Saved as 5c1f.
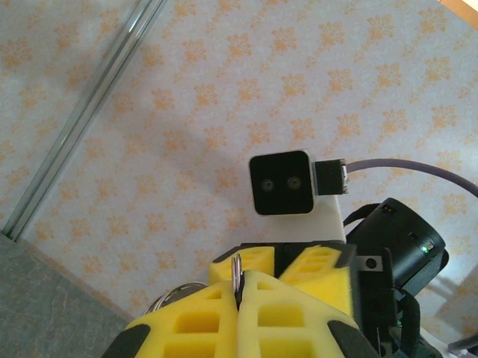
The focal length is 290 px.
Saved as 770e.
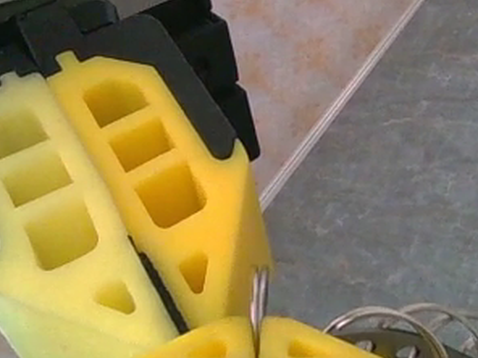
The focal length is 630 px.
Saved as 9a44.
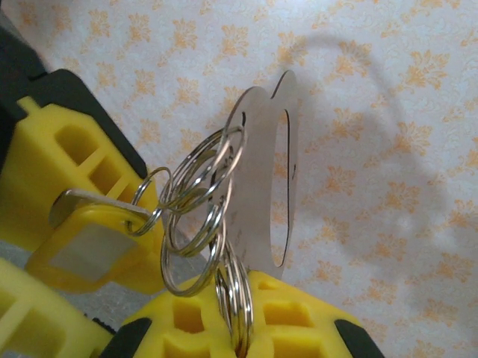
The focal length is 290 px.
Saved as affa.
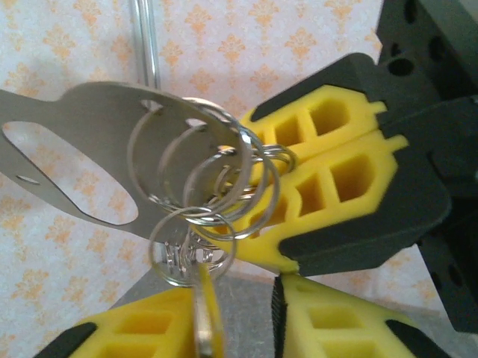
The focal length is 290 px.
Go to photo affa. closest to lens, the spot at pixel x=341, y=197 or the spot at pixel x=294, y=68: The spot at pixel x=341, y=197.
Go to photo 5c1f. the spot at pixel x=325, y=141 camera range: 63 cm.
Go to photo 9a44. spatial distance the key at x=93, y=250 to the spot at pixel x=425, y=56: 45 cm.
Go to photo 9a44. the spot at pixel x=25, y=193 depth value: 8 cm.
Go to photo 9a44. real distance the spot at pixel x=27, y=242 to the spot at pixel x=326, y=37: 44 cm.
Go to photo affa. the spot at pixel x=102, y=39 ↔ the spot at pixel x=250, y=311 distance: 62 cm.
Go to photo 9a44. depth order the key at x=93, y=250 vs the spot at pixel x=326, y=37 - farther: The spot at pixel x=326, y=37.
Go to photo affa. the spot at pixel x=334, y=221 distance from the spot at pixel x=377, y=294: 70 cm.
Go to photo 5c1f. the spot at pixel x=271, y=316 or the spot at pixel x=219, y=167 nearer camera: The spot at pixel x=271, y=316.
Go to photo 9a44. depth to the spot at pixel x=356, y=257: 52 cm.
